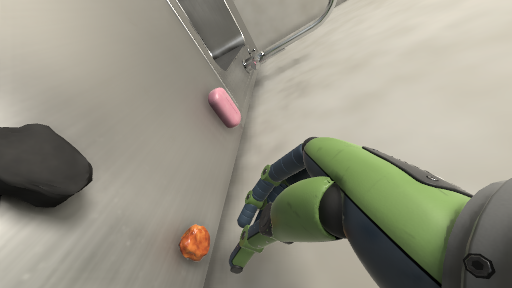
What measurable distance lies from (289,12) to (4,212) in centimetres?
129.8

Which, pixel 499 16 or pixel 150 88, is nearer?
pixel 150 88

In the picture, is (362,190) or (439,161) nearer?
(362,190)

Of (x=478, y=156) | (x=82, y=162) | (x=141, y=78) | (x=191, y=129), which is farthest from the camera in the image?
(x=191, y=129)

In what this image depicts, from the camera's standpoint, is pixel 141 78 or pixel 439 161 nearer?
pixel 439 161

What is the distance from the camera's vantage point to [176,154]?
0.809ft

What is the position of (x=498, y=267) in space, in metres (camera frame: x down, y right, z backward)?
(0.021, 0.041, -0.031)

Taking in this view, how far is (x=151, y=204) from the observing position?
0.19m

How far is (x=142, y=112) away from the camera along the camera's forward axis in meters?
0.22

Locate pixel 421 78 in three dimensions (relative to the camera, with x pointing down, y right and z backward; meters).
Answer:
(-0.103, 0.260, -0.290)

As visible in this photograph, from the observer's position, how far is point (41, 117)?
141 millimetres

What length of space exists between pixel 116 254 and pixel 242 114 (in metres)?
0.40

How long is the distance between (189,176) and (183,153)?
0.03 m

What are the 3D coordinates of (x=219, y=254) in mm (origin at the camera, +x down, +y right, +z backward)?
(145, -48, -243)

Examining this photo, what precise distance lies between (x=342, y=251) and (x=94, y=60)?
31.5 cm

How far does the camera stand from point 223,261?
0.763 ft

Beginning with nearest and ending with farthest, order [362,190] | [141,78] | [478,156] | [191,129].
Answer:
[362,190] → [478,156] → [141,78] → [191,129]

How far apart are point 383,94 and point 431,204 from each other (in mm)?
323

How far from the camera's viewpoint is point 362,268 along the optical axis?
0.16m

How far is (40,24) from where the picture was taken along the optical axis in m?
0.16

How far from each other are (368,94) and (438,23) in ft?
0.80

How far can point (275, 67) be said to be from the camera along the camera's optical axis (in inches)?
30.03

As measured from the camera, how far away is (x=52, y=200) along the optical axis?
0.12 m
